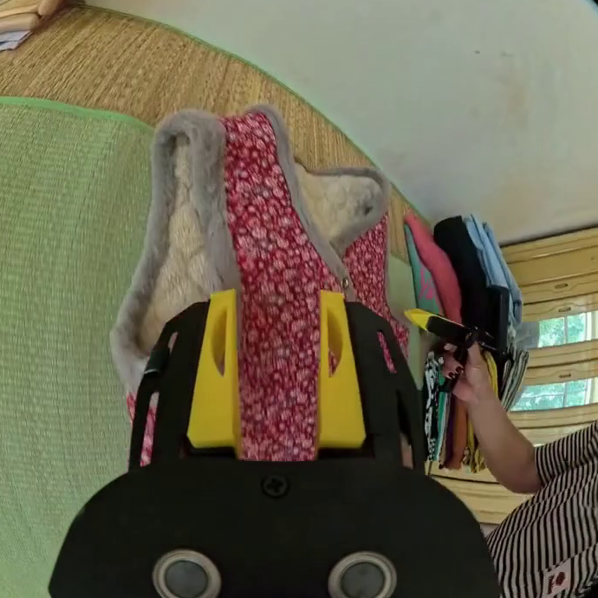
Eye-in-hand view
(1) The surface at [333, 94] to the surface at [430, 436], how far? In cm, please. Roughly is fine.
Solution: Best guess: 90 cm.
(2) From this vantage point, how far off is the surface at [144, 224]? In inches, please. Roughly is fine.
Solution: Close to 8 in.
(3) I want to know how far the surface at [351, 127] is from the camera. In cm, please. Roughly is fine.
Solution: Depth: 48 cm.
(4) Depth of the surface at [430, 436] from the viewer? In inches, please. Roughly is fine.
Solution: The depth is 24 in.
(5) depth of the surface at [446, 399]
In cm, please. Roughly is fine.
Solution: About 62 cm.
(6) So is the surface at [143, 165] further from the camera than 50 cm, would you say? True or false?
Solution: false
